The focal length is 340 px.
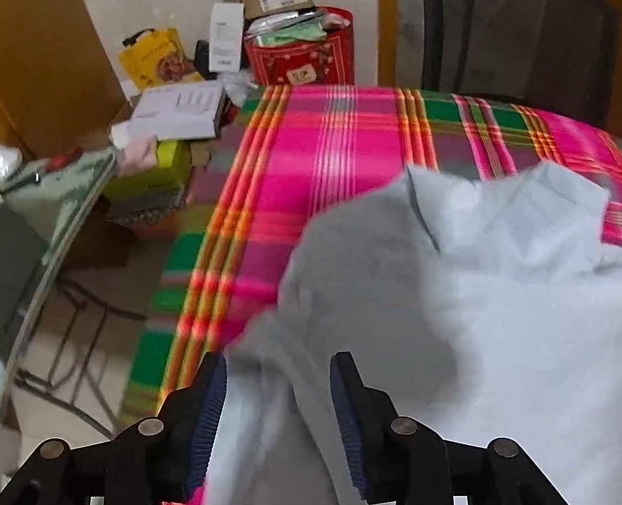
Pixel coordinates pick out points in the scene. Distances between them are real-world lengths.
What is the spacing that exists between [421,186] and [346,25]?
81.8 cm

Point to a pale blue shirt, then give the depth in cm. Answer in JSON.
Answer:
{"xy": [534, 346], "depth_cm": 16.7}

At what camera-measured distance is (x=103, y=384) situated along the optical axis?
2.746 feet

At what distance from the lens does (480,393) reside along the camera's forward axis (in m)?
0.157

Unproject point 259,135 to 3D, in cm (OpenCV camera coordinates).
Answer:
(-4.7, -11.0, 30.5)

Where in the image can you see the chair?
(512, 18)

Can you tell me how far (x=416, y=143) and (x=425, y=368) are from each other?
0.197m

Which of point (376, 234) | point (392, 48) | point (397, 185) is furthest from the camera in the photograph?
point (392, 48)

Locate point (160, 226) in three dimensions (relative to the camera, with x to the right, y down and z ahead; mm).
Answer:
(-479, -87, 1025)

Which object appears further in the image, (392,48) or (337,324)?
(392,48)

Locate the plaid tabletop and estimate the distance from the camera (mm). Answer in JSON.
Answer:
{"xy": [339, 157], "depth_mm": 278}

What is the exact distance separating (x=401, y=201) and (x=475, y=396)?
13.8 cm

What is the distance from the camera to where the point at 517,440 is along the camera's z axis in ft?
0.459

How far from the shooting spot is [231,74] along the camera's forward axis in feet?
3.043

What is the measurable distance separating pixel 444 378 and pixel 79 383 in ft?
3.572

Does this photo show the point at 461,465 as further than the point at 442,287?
No

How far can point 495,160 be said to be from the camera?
0.268 m

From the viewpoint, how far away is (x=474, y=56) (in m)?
1.227

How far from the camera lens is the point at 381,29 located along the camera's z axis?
3.083ft

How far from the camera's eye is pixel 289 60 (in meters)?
0.793
